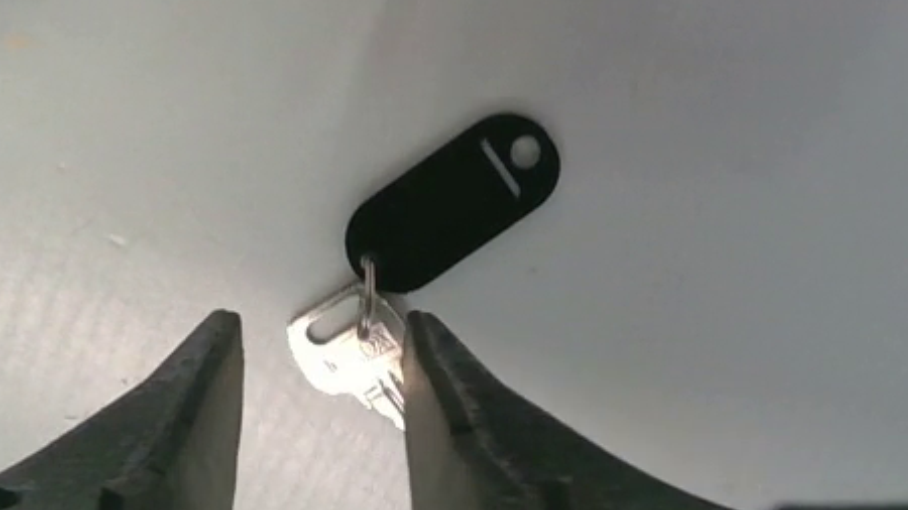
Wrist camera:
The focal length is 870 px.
lateral delta fingertips to the black-tagged key @ (485, 176)
A rough figure will do. Say it as you would aloud. Answer: right by thirty-four millimetres
How much approach distance remains between the fingertips and the black-tagged key @ (485, 176)? A rough figure will do. Say it as you would aloud. Answer: thirty-nine millimetres
